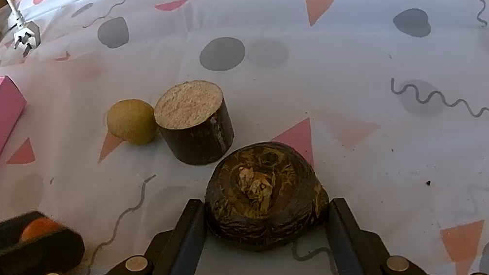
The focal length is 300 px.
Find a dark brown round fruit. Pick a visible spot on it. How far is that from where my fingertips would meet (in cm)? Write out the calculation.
Where the fingertips would meet: pixel (267, 208), depth ≈ 12.9 cm
Dark brown round fruit: pixel (265, 195), depth ≈ 10.3 cm
Forward = object depth - fingertip depth = 10.3 - 12.9 = -2.6 cm
Right of the fingertips ≈ -0.1 cm
Down from the fingertips ≈ -1.2 cm
Distance = sqrt(forward^2 + right^2 + down^2) = sqrt((-2.6)^2 + (-0.1)^2 + (-1.2)^2) = 2.9 cm
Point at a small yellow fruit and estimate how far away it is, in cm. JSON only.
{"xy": [130, 119], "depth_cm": 14.2}
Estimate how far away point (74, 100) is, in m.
0.180
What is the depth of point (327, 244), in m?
0.112
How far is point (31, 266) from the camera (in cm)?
7.4
